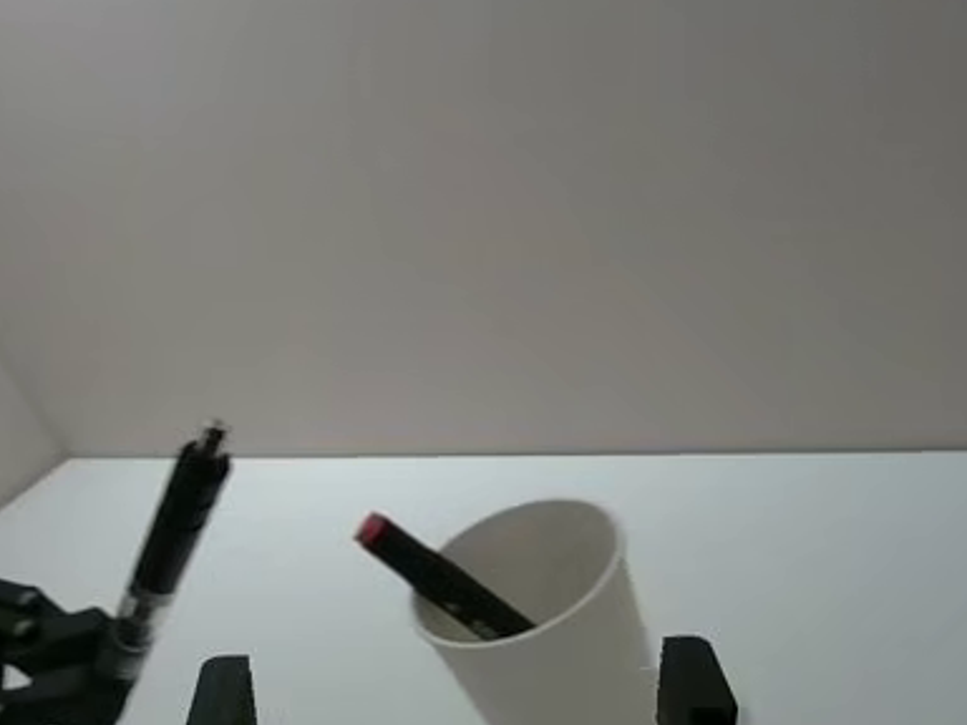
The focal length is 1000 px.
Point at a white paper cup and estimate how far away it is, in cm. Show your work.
Position in the image: (565, 693)
Edge pixels: (466, 692), (648, 641)
Size in the image = √((648 − 466)² + (692 − 641)²) = 189 px
Physical size ≈ 7.3 cm
Distance from the camera = focal length × physical size / size in the image = 1000 × 7.3 / 189 = 38.6 cm
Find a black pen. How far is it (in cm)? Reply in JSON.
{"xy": [424, 567], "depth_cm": 39.1}
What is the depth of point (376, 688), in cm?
56.0
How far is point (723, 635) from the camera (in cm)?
47.4
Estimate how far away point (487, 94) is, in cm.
55.1
